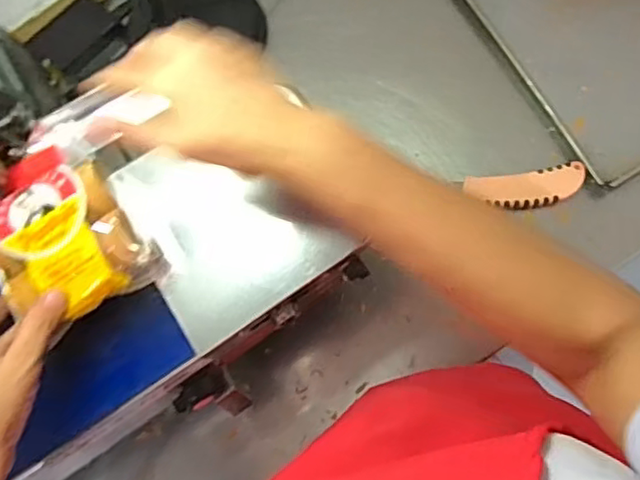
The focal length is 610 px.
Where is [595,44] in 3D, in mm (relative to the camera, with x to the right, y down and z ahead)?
(301, -214, 611)

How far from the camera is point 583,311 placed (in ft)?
1.037

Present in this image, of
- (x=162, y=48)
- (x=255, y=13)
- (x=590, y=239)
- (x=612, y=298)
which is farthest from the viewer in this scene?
(x=255, y=13)

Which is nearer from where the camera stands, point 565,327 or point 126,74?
point 565,327

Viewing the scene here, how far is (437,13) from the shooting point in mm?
687

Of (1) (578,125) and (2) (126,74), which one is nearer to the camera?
(2) (126,74)

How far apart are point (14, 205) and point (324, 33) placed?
15.22 inches

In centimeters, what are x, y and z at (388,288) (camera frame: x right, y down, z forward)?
(6.8, 4.6, 59.7)

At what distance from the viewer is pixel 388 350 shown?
1.927ft

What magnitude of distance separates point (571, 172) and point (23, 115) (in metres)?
0.465

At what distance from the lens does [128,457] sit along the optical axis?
61.6 centimetres

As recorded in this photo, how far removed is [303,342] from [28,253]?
0.828 ft

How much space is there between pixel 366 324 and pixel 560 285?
0.969ft

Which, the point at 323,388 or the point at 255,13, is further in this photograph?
the point at 255,13

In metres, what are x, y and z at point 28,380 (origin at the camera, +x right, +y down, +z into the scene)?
(-0.161, 0.077, 0.399)

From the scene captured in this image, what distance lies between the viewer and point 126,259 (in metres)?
0.442

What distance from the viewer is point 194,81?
364 millimetres

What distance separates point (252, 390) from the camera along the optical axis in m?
0.604

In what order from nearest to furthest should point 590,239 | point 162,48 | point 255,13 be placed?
1. point 162,48
2. point 590,239
3. point 255,13

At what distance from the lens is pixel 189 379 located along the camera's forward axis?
19.60 inches

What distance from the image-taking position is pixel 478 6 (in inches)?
24.61

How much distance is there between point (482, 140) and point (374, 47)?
0.588 ft

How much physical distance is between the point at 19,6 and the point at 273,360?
480mm
